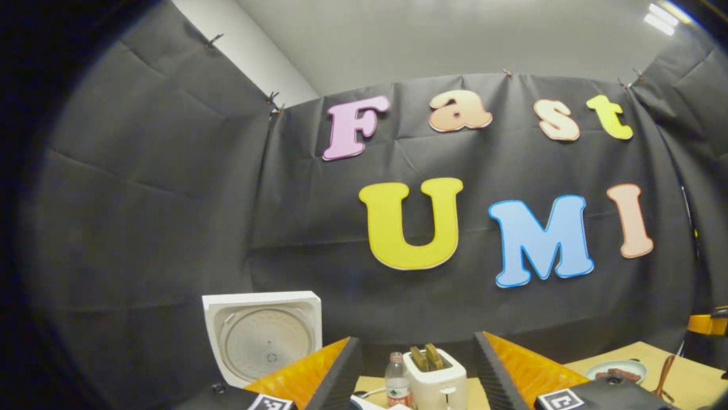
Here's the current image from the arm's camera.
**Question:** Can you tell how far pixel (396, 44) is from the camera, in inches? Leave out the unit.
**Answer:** 76.7

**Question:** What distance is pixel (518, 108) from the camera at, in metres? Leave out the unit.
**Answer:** 0.833

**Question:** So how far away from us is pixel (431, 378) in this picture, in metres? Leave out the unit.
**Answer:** 0.460

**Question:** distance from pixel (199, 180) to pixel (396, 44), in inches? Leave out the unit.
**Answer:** 84.0

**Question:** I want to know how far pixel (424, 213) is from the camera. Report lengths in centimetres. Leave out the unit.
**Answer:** 82.9

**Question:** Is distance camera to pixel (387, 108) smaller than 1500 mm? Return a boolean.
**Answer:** true

